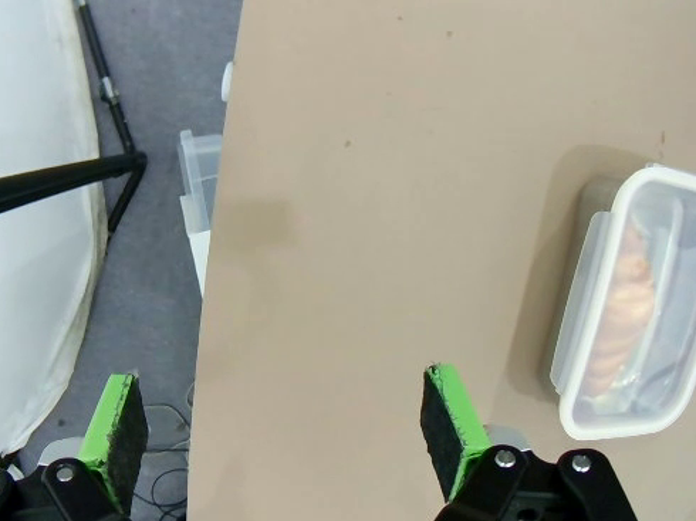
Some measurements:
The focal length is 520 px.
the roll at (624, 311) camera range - 0.36 meters
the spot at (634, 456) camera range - 0.42 meters
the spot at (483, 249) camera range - 0.34 meters
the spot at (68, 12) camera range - 0.96 meters
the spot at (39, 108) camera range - 0.86 meters
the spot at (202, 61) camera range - 1.09 meters
